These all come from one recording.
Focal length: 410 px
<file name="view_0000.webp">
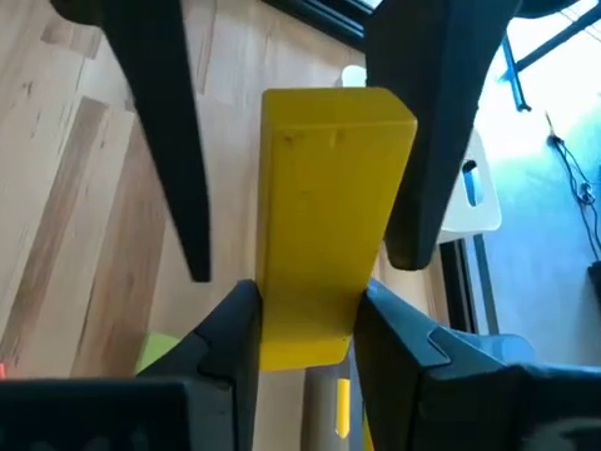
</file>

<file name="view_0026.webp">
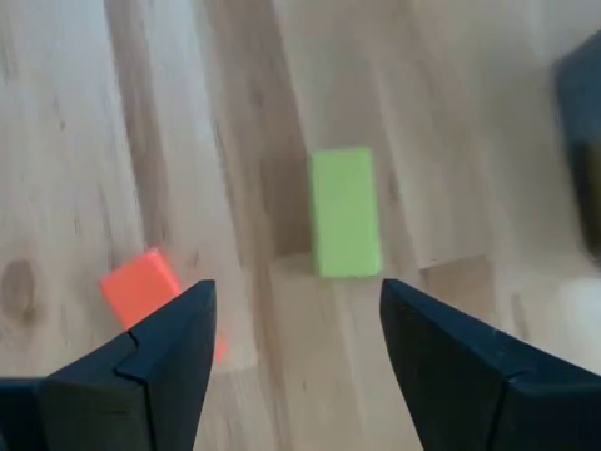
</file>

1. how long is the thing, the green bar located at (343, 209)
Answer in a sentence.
Measured along its longest side, the green bar located at (343, 209) is about 0.062 metres.
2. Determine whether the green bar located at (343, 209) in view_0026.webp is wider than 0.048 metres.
no
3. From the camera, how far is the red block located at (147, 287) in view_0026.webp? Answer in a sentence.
Judging by eye, the red block located at (147, 287) in view_0026.webp is 0.187 metres from the camera.
